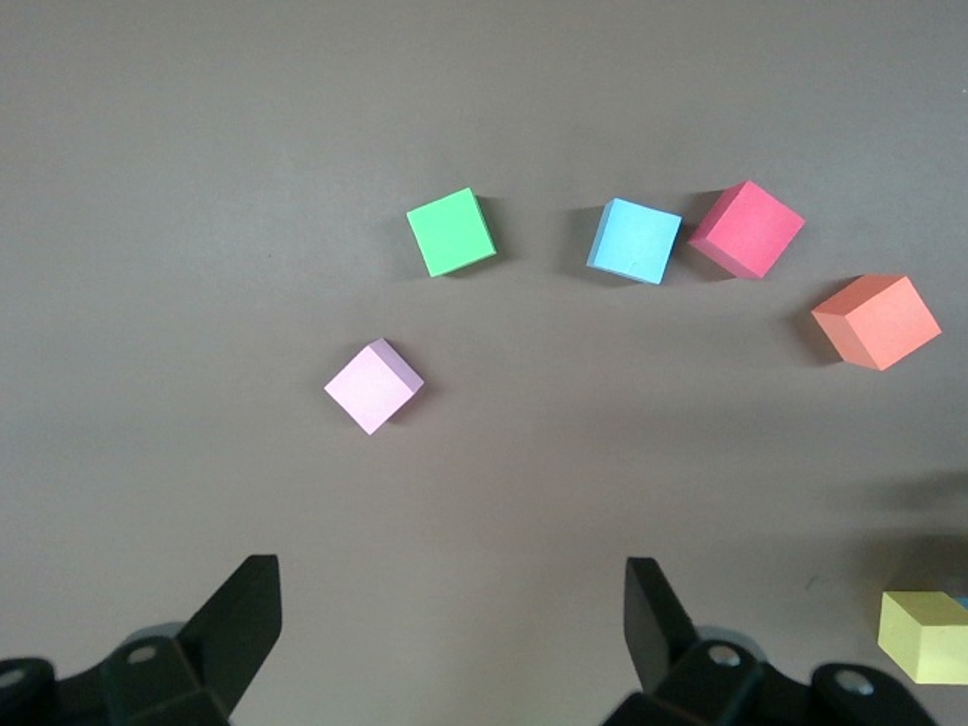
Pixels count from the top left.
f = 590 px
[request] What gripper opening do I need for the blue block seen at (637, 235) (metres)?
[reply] It's about 0.065m across.
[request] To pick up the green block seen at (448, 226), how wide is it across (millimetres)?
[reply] Around 59mm, I'd say.
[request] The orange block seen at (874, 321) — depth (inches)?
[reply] 19.9in, roughly.
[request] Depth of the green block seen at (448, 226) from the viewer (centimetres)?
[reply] The depth is 51.1cm.
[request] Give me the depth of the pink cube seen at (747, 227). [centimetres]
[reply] Somewhere near 49.9cm.
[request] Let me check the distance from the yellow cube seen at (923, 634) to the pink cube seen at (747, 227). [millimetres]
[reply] ~423mm
